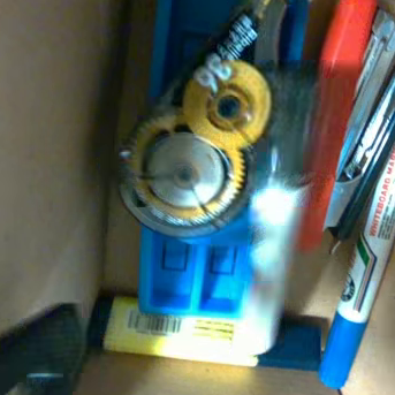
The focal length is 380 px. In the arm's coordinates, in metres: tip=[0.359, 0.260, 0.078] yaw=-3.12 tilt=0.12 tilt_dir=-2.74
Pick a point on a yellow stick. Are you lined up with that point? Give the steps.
Yellow stick: at (182, 329)
Going straight down, the gripper lands at: (228, 224)
Offset right in the picture ≈ -0.022 m
Offset up in the picture ≈ -0.063 m
Picture right, in the arm's axes = (cos(yaw), sin(yaw)) = (cos(-3.12), sin(-3.12)) = (-1.000, -0.022)
Picture up, in the arm's axes = (-sin(yaw), cos(yaw)) = (0.022, -1.000)
Move = offset right × picture right + offset up × picture up = -0.022 × (-1.000, -0.022) + (-0.063) × (0.022, -1.000) = (0.021, 0.063) m
Target = tip + move = (0.359, 0.260) + (0.021, 0.063) = (0.380, 0.323) m
Distance to move = √(0.021² + 0.063²) = 0.066 m
Lined up (within 0.02 m)? 0.066 ≥ 0.02, so no
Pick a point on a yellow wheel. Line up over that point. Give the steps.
Yellow wheel: at (189, 158)
Going straight down, the gripper lands at: (228, 224)
Offset right in the picture ≈ -0.013 m
Offset up in the picture ≈ 0.031 m
Picture right, in the arm's axes = (cos(yaw), sin(yaw)) = (cos(-3.12), sin(-3.12)) = (-1.000, -0.022)
Picture up, in the arm's axes = (-sin(yaw), cos(yaw)) = (0.022, -1.000)
Move = offset right × picture right + offset up × picture up = -0.013 × (-1.000, -0.022) + 0.031 × (0.022, -1.000) = (0.014, -0.031) m
Target = tip + move = (0.359, 0.260) + (0.014, -0.031) = (0.373, 0.229) m
Distance to move = √(0.014² + (-0.031)²) = 0.034 m
Already lined up (within 0.02 m)? 0.034 ≥ 0.02, so no
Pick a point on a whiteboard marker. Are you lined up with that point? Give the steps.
Whiteboard marker: at (382, 234)
Going straight down, the gripper lands at: (228, 224)
Offset right in the picture ≈ 0.069 m
Offset up in the picture ≈ -0.011 m
Picture right, in the arm's axes = (cos(yaw), sin(yaw)) = (cos(-3.12), sin(-3.12)) = (-1.000, -0.022)
Picture up, in the arm's axes = (-sin(yaw), cos(yaw)) = (0.022, -1.000)
Move = offset right × picture right + offset up × picture up = 0.069 × (-1.000, -0.022) + (-0.011) × (0.022, -1.000) = (-0.069, 0.009) m
Target = tip + move = (0.359, 0.260) + (-0.069, 0.009) = (0.290, 0.269) m
Distance to move = √((-0.069)² + 0.009²) = 0.070 m
Lined up (within 0.02 m)? 0.070 ≥ 0.02, so no
